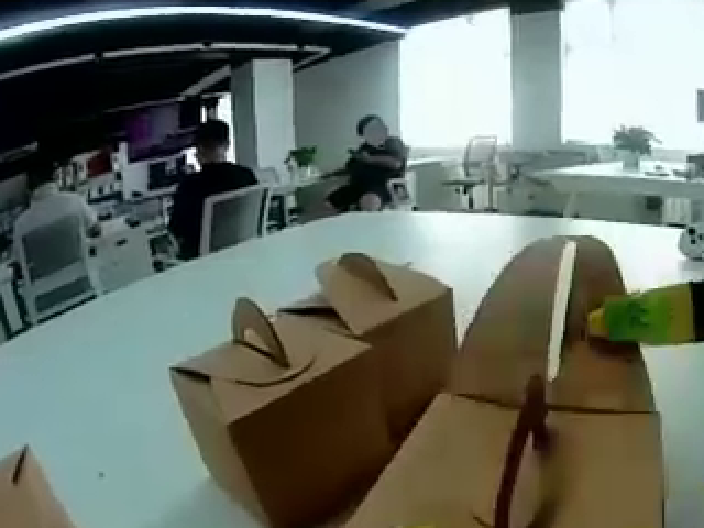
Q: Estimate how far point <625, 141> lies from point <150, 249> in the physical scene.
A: 3.4 m
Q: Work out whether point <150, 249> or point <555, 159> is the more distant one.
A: point <555, 159>
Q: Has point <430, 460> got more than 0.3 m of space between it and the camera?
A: no
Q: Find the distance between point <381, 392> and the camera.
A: 0.3 m
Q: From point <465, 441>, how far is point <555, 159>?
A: 4.7 m
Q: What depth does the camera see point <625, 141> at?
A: 2.8 m
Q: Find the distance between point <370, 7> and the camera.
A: 4.6 m
